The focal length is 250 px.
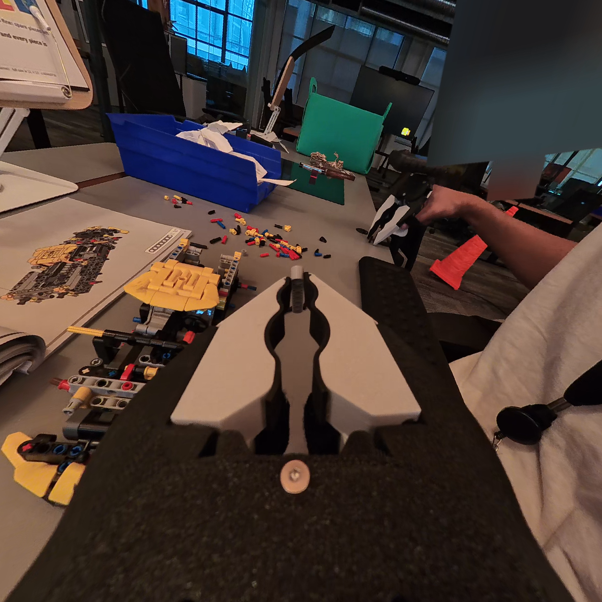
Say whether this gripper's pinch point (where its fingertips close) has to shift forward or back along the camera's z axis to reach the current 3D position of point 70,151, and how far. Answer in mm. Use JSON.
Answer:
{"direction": "forward", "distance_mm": 383}

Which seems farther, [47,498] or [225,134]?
[225,134]

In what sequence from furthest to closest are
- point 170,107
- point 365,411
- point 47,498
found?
point 170,107, point 47,498, point 365,411

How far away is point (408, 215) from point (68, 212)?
0.570 m

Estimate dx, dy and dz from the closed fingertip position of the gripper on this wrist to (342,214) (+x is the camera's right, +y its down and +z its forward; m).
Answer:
(0.116, -0.226, 0.549)

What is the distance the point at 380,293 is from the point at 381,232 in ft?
0.750

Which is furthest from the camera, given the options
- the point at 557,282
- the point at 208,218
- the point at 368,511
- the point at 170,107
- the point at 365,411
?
the point at 170,107

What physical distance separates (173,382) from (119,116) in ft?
2.010

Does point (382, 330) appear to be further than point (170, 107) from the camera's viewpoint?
No

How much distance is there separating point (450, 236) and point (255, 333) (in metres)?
4.198

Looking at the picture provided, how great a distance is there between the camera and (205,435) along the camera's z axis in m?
0.060

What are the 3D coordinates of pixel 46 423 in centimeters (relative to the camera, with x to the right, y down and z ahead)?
(-16.9, 8.1, 16.8)

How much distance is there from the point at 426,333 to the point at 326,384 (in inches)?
11.72

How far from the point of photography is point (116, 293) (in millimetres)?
265

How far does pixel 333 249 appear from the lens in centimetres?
50.2

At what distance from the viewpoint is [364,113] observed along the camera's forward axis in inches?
46.90

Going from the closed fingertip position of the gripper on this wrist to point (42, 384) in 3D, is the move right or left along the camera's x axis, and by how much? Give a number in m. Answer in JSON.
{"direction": "left", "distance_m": 0.190}

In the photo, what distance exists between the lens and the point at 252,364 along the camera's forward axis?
79mm

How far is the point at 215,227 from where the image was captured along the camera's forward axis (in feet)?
1.462

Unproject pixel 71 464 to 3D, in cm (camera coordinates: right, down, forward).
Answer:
(-11.9, 8.5, 13.1)

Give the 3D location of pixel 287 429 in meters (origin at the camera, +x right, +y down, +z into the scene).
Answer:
(-0.011, 0.105, 0.206)

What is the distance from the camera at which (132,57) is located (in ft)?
3.399

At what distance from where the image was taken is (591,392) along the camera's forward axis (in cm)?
20.1

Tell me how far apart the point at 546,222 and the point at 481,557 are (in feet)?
13.489

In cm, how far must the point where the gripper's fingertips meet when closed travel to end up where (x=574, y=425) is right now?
26.2

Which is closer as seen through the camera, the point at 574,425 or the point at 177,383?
the point at 177,383

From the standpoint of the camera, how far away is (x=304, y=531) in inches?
1.69
